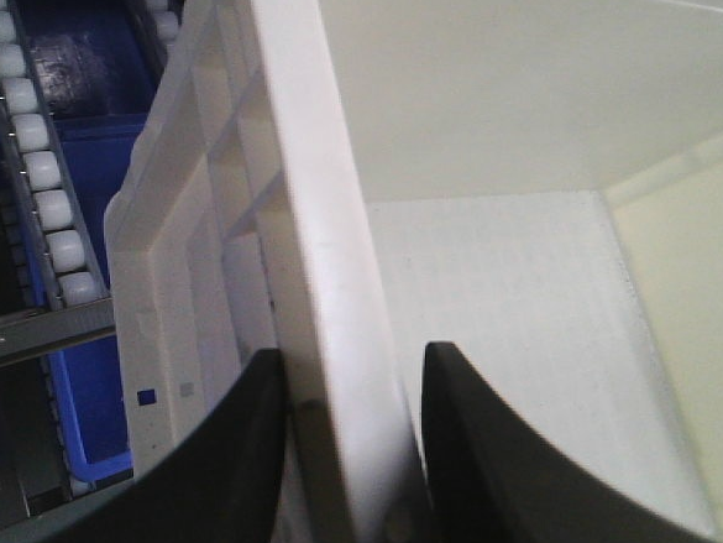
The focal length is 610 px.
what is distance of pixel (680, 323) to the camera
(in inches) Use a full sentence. In camera coordinates, pixel (680, 323) has a depth of 16.9in.
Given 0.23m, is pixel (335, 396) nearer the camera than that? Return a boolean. True
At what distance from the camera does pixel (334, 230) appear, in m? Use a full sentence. Pixel (334, 230) lies at roughly 0.109m from the camera.
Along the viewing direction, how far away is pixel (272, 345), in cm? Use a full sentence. Pixel (272, 345) lies at roughly 12.2cm from the camera.
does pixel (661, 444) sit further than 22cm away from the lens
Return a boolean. True
